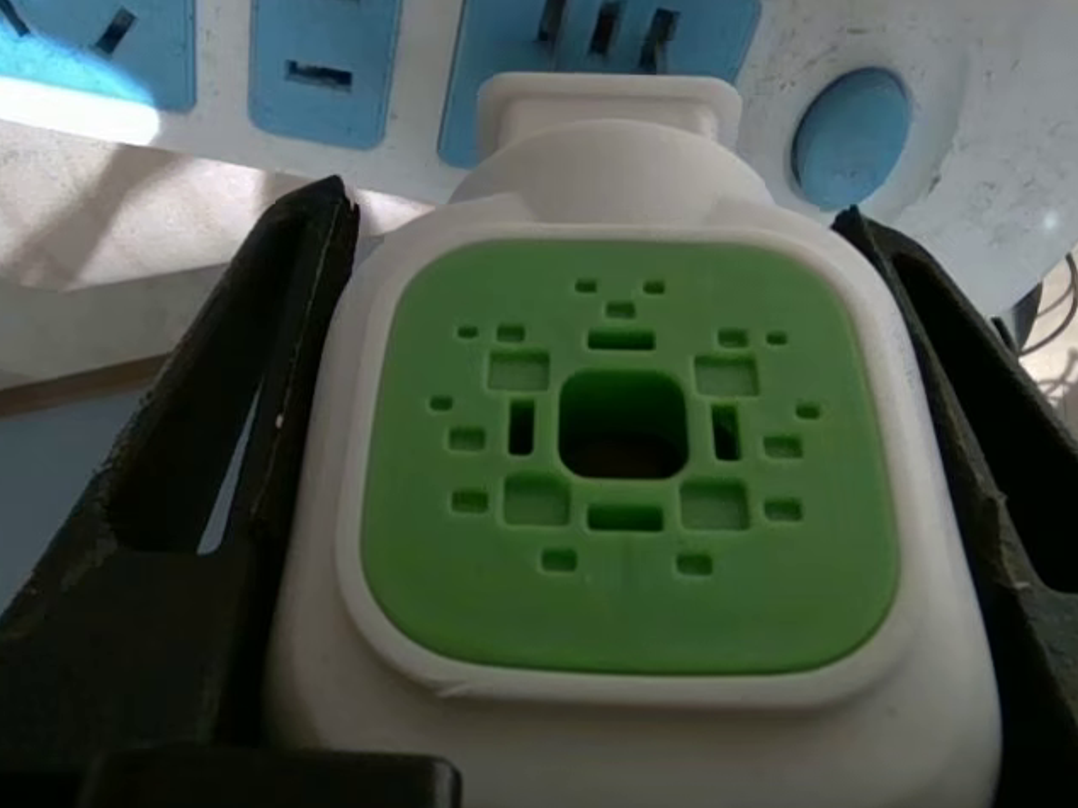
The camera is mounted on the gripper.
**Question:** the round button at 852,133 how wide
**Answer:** 1.9 cm

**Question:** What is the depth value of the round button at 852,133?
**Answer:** 14.4 cm

